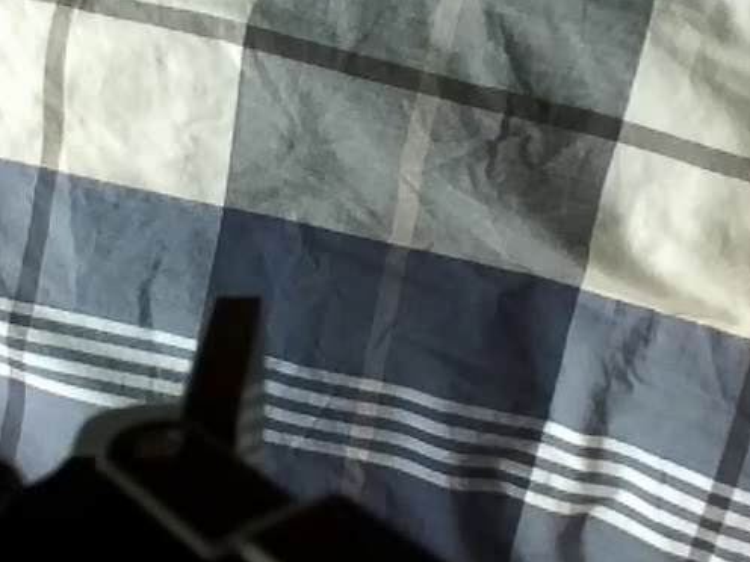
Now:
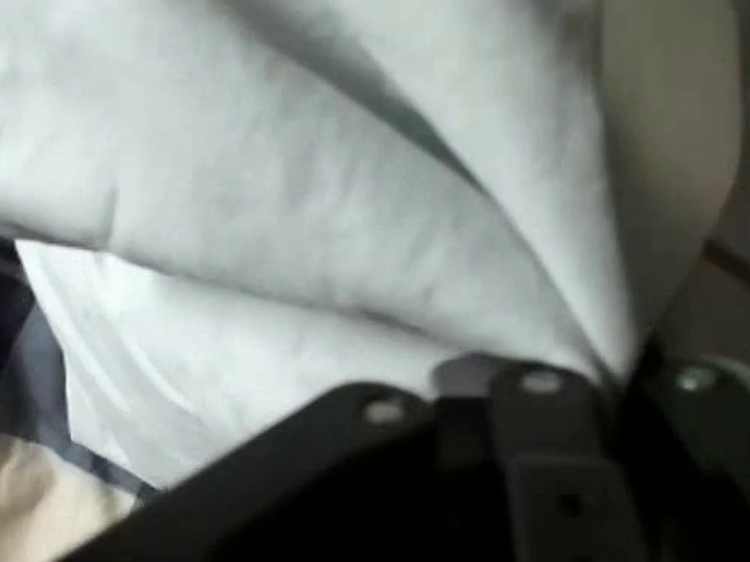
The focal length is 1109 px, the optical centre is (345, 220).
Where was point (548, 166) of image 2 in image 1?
out of view
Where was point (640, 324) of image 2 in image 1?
on the gripper
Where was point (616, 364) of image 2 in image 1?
on the gripper
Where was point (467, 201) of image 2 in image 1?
out of view
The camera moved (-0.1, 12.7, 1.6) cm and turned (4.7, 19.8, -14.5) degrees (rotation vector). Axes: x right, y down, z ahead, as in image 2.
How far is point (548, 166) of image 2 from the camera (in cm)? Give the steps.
Match in image 1: out of view, so can't triangulate
Estimated depth ≈ 13.9 cm
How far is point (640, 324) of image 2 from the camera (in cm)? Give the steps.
Match in image 1: it moves with the camera, so can't triangulate
Estimated depth ≈ 13.9 cm
